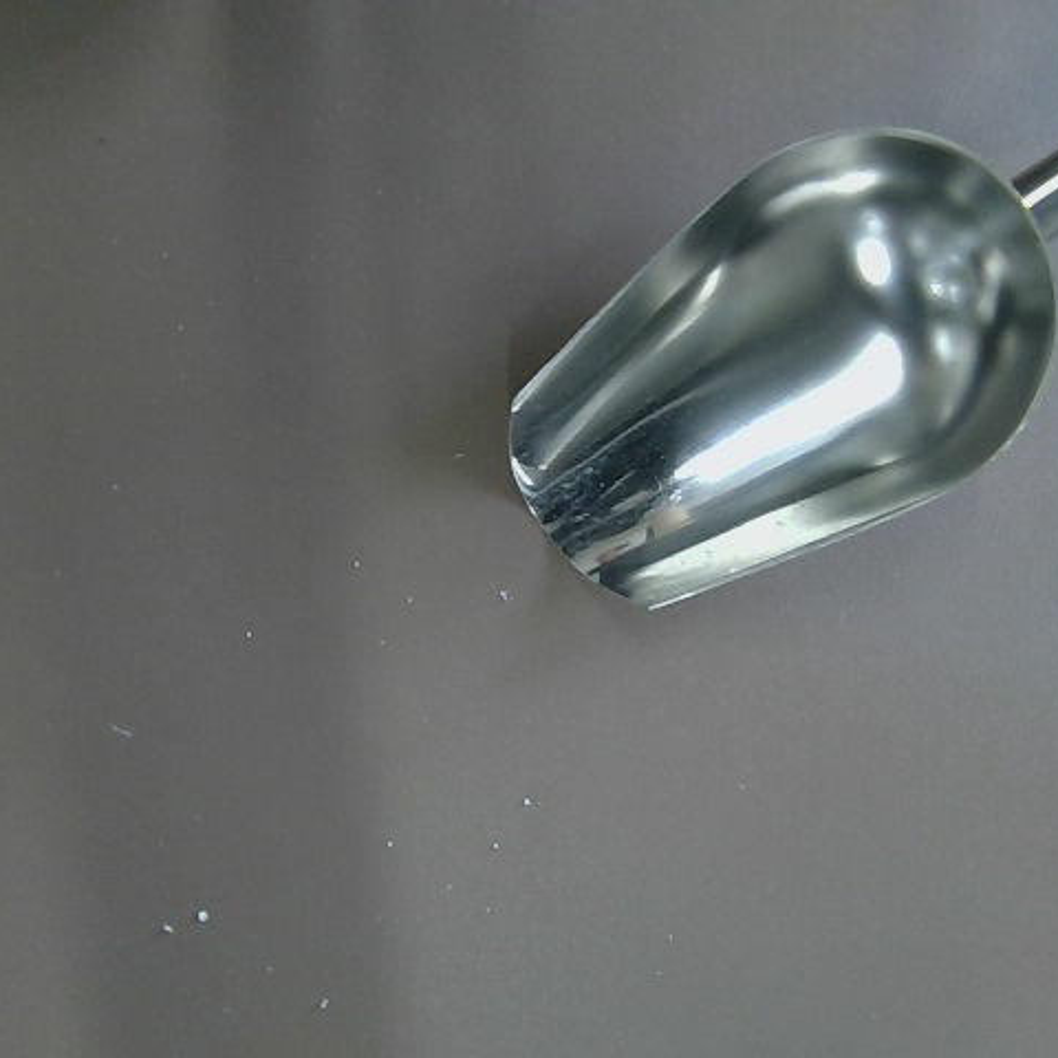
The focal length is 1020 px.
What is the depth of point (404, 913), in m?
0.309
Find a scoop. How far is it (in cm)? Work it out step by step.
Position in the image: (829, 351)
Endpoints: (798, 145), (1020, 422)
Size in the image = √((1020 − 798)² + (422 − 145)²) = 355 px
Actual size ≈ 9.3 cm
Depth = focal length × actual size / size in the image = 1020 × 9.3 / 355 = 26.7 cm
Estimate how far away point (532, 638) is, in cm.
30.4
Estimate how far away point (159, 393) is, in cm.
29.3
